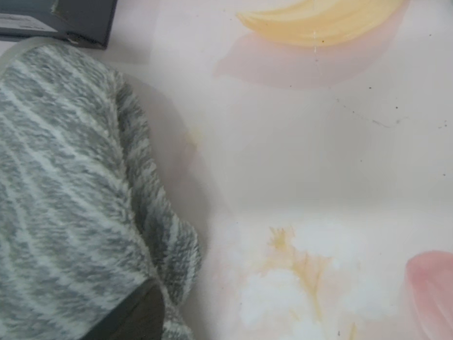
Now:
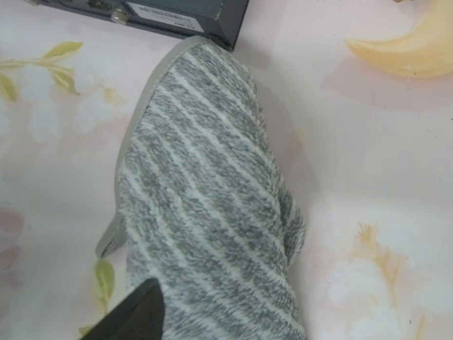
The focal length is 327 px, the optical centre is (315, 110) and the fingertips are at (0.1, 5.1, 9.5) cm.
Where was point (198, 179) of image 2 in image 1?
[29, 217]
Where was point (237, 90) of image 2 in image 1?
[80, 96]
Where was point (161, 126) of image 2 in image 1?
out of view
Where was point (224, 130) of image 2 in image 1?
[58, 150]
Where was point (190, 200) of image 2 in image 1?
[19, 245]
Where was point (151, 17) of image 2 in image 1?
out of view
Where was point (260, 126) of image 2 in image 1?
[111, 137]
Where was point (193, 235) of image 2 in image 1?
[16, 292]
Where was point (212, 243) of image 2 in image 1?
[39, 298]
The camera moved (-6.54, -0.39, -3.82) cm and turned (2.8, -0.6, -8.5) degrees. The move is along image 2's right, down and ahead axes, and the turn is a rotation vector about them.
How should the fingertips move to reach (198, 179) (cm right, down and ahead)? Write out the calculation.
Same point in image 1: (29, 217)
Lens distortion: small
Without the rotation = (29, 217) rotated by (-2.8, 0.6, 8.5) degrees = (17, 190)
Disparity in x = 17 - 198 = -181 px
Pixels from centre = 17 - 315 = -298 px
Depth = (focal length * move right - pixels from centre * move ahead) / disparity = (327 * (-6.54) - (-298) * (-3.82)) / (-181) = (-2138.58 - 1138.36) / (-181) = -3276.94 / (-181) = 18.1 cm
Right of the camera: about -6.5 cm
Down from the camera: about 3.6 cm
Offset = (right, down, depth) - fingertips = (-6.5, 3.6, 18.1) - (0.1, 5.1, 9.5) = (-6.6, -1.5, 8.6) cm
If I closed now, would that point be between the fingertips? no
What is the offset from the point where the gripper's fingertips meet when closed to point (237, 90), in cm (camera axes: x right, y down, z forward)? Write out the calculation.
Same point in image 1: (80, 96)
Lens distortion: small
Without the rotation = (80, 96) rotated by (-2.8, 0.6, 8.5) degrees = (89, 78)
Disparity in x = 89 - 237 = -148 px
Pixels from centre = 89 - 315 = -226 px
Depth = (focal length * move right - pixels from centre * move ahead) / disparity = (327 * (-6.54) - (-226) * (-3.82)) / (-148) = (-2138.58 - 863.32) / (-148) = -3001.9 / (-148) = 20.3 cm
Right of the camera = (x - centre x) * depth / focal length = (237 - 315) * 20.3 / 327 = -4.8 cm
Down from the camera = (y - centre y) * depth / focal length = (90 - 110) * 20.3 / 327 = -1.2 cm
Offset = (right, down, depth) - fingertips = (-4.8, -1.2, 20.3) - (0.1, 5.1, 9.5) = (-4.9, -6.3, 10.8) cm
If I closed now, would that point be between the fingertips? no
